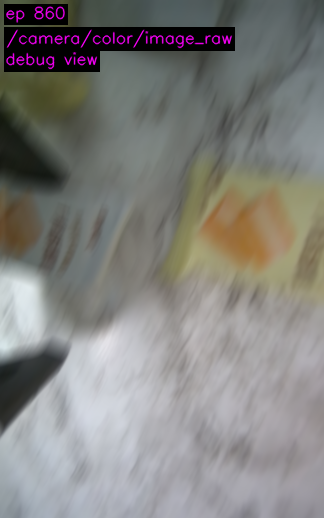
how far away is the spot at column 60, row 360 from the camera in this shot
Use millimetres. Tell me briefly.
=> 84 mm.
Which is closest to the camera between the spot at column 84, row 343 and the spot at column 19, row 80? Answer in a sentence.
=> That's the spot at column 19, row 80.
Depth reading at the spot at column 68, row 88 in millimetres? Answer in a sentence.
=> The depth is 80 mm.
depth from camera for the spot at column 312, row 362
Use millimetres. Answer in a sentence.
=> It's roughly 86 mm from the lens.
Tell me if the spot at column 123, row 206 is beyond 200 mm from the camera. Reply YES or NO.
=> NO.
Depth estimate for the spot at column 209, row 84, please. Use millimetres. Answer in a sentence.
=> Its depth is about 81 mm.
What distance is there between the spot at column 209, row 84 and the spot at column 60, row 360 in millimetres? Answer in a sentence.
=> It's about 141 mm.
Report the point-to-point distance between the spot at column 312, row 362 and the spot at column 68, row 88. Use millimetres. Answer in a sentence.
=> The distance is about 163 mm.
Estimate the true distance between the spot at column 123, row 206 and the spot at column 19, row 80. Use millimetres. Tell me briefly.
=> Straight line: 64 mm.
